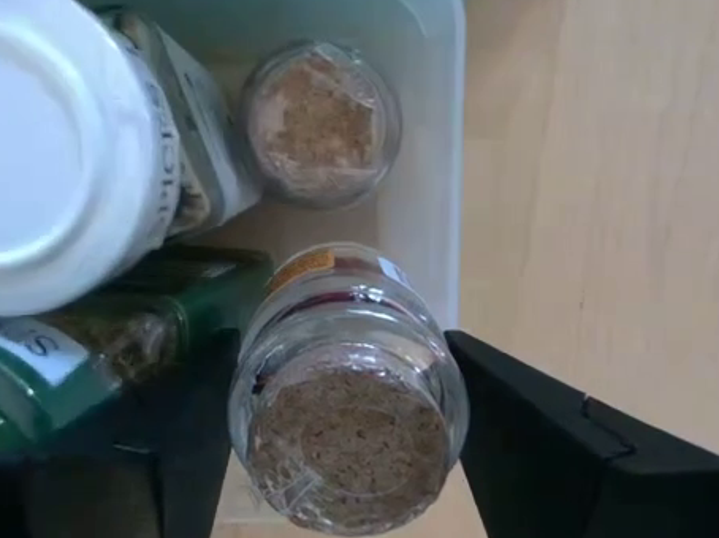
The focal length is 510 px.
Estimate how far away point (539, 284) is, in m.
0.17
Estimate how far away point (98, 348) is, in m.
0.07
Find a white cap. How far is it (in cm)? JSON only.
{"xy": [3, 176], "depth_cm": 6.1}
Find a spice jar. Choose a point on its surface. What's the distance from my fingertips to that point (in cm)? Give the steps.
Where the fingertips would meet: pixel (339, 352), depth ≈ 11.0 cm
Spice jar: pixel (347, 393), depth ≈ 7.4 cm
Forward = object depth − fingertip depth = 7.4 − 11.0 = -3.6 cm
Right of the fingertips ≈ -0.2 cm
Down from the fingertips ≈ 0.0 cm
Straight-line distance = √(forward² + right² + down²) = √((-3.6)² + (-0.2)² + 0.0²) = 3.6 cm
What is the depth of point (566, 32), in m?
0.16
